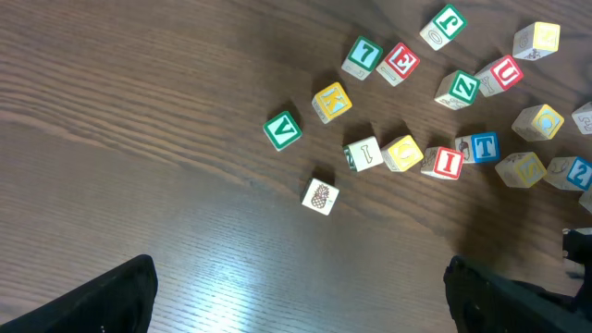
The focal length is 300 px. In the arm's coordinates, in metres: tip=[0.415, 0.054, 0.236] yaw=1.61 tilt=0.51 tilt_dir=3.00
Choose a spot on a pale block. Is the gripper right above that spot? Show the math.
Pale block: at (319, 195)
Where the gripper would land: (276, 205)
Error right in the picture ≈ 0.045 m
Error up in the picture ≈ 0.012 m
Picture right, in the arm's axes = (cos(yaw), sin(yaw)) = (cos(1.61), sin(1.61)) = (-0.039, 0.999)
Picture up, in the arm's axes = (-sin(yaw), cos(yaw)) = (-0.999, -0.039)
Move = error right × picture right + error up × picture up = 0.045 × (-0.039, 0.999) + 0.012 × (-0.999, -0.039) = (-0.014, 0.044) m
New position = tip + move = (0.415, 0.054) + (-0.014, 0.044) = (0.401, 0.098) m
Distance to move = √((-0.014)² + 0.044²) = 0.046 m
Lined up (within 0.02 m)? 0.046 ≥ 0.02, so no
